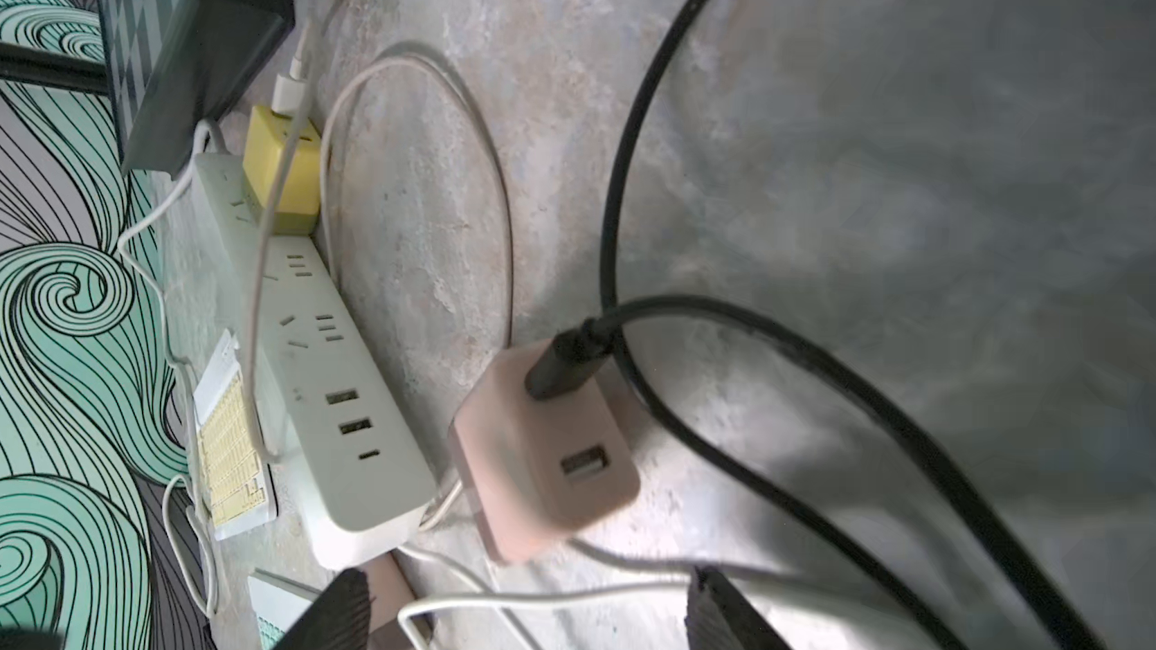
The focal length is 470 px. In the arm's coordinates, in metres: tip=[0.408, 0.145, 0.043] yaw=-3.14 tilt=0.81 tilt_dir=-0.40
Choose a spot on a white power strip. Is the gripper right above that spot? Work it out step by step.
White power strip: at (361, 481)
Spot straight below the gripper: (629, 513)
Offset right in the picture ≈ -0.088 m
Offset up in the picture ≈ -0.013 m, after correcting for the viewing angle (in raw pixels, the point is above the landing spot)
Picture right, in the arm's axes = (cos(yaw), sin(yaw)) = (cos(-3.14), sin(-3.14)) = (-1.000, -0.002)
Picture up, in the arm's axes = (-sin(yaw), cos(yaw)) = (0.002, -1.000)
Move = offset right · picture right + offset up · picture up = -0.088 · (-1.000, -0.002) + (-0.013) · (0.002, -1.000) = (0.088, 0.013) m
New position = tip + move = (0.408, 0.145) + (0.088, 0.013) = (0.496, 0.158) m
Length of the move = √(0.088² + 0.013²) = 0.089 m
Lined up (within 0.02 m)? 0.089 ≥ 0.02, so no
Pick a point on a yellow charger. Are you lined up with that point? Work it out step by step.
Yellow charger: at (268, 127)
Spot straight below the gripper: (629, 513)
Offset right in the picture ≈ -0.184 m
Offset up in the picture ≈ 0.113 m
Picture right, in the arm's axes = (cos(yaw), sin(yaw)) = (cos(-3.14), sin(-3.14)) = (-1.000, -0.002)
Picture up, in the arm's axes = (-sin(yaw), cos(yaw)) = (0.002, -1.000)
Move = offset right · picture right + offset up · picture up = -0.184 · (-1.000, -0.002) + 0.113 · (0.002, -1.000) = (0.184, -0.113) m
New position = tip + move = (0.408, 0.145) + (0.184, -0.113) = (0.592, 0.032) m
Length of the move = √(0.184² + (-0.113)²) = 0.216 m
Lined up (within 0.02 m)? 0.216 ≥ 0.02, so no
